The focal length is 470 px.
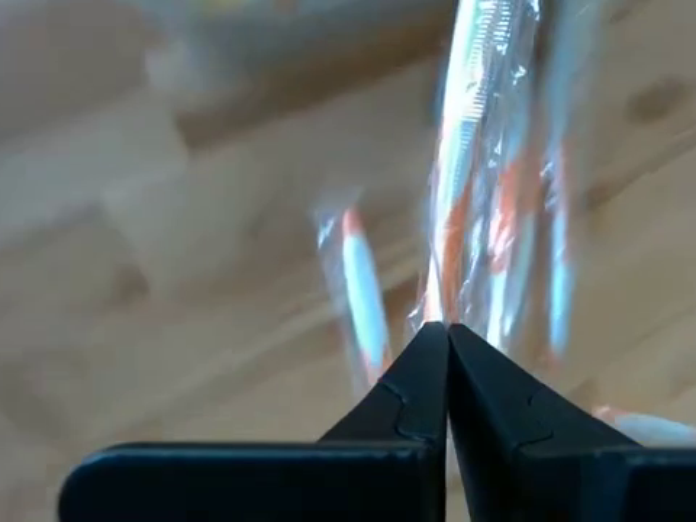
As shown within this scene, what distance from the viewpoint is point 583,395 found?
236 mm

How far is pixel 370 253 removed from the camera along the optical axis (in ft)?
0.693

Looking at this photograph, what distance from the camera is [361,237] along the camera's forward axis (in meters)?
0.211

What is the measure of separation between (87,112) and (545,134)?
196mm

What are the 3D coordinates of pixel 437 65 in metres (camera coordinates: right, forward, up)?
(0.040, 0.207, 0.087)

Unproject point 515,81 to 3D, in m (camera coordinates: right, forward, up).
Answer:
(0.077, 0.209, 0.083)

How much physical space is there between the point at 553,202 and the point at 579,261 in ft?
0.120

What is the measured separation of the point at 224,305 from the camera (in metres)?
0.209

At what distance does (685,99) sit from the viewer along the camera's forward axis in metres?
0.228

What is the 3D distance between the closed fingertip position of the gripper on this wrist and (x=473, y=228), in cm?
11.7

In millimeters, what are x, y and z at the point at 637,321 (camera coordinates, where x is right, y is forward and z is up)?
(155, 236, -32)

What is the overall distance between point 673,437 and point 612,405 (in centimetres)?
4.3

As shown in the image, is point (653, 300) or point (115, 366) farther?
point (653, 300)

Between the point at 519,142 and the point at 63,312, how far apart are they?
0.209m

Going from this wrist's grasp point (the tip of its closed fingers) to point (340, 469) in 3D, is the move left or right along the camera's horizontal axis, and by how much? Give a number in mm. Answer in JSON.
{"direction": "left", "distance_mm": 22}

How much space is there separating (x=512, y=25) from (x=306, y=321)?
0.537 ft

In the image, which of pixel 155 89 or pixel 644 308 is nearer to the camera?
pixel 155 89

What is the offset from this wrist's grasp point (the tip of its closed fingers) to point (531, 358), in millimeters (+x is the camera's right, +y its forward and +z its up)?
(70, 118, -29)

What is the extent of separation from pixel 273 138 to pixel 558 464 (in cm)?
18.4

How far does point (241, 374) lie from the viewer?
0.698 ft

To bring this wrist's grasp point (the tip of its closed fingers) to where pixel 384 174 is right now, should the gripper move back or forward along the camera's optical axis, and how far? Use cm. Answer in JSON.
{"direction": "forward", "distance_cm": 10.1}

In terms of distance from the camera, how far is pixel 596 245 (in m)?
0.229

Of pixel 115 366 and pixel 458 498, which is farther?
pixel 458 498

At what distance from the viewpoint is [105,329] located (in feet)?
0.670

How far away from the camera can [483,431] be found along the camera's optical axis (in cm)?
6.8
